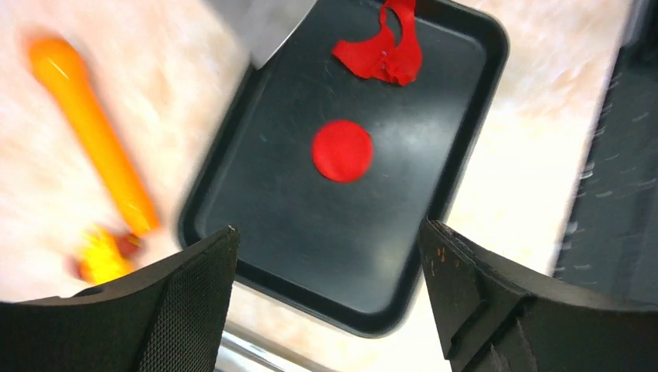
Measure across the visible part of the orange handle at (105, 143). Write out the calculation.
Actual span ~ 22.7 cm
Endpoints: (40, 38), (158, 226)
Apparent span = sqrt((158 - 40)**2 + (226 - 38)**2) = 222 px
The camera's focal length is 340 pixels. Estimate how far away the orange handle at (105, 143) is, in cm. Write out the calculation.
Depth = focal length * actual span / apparent span = 340 * 22.7 / 222 = 34.8 cm
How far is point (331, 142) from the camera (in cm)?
35.1
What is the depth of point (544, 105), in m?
0.352
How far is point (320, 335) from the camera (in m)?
0.331
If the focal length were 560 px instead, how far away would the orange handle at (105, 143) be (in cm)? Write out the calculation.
Depth = focal length * actual span / apparent span = 560 * 22.7 / 222 = 57.3 cm
